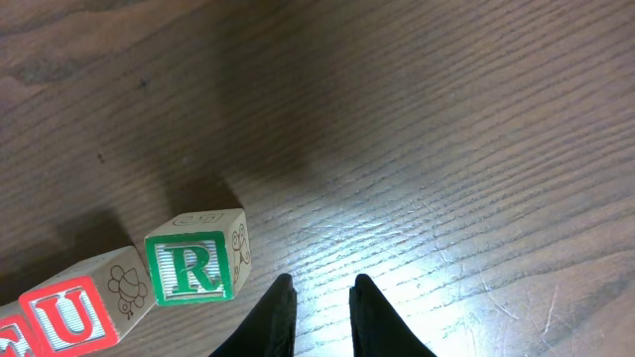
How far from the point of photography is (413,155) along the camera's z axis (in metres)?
0.140

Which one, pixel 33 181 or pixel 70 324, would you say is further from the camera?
pixel 33 181

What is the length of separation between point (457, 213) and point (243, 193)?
0.096 meters

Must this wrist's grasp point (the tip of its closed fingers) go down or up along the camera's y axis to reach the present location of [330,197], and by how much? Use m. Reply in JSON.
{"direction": "up", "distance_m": 0.025}

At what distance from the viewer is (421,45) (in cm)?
13.2

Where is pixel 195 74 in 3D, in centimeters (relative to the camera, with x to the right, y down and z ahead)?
(-5.2, -4.4, 13.5)

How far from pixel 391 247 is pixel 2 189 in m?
0.177

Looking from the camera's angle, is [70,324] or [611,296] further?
[611,296]

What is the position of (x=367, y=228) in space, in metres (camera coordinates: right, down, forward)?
(0.022, 0.022, 0.146)

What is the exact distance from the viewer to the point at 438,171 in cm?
14.1

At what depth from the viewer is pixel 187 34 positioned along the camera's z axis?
0.433 ft

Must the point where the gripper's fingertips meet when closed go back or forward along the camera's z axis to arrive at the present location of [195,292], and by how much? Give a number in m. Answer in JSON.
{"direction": "forward", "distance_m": 0.022}

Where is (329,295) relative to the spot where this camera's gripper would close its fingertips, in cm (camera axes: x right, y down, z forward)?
(0.6, 2.1, 5.6)

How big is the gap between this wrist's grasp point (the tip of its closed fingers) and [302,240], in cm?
5.2

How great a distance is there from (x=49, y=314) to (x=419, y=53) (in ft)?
0.582

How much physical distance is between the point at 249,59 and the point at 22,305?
12.8 centimetres

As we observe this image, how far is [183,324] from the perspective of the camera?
0.154 meters

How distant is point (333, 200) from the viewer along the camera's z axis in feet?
0.471

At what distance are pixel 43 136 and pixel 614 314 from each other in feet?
0.900

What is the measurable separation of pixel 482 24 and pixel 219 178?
12.8 cm

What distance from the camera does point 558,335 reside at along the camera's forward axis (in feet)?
0.506

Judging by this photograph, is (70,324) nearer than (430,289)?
Yes

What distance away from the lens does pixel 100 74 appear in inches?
5.30

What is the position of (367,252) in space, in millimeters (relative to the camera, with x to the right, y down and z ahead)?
(22, 34, 148)

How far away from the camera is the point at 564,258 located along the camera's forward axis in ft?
0.484
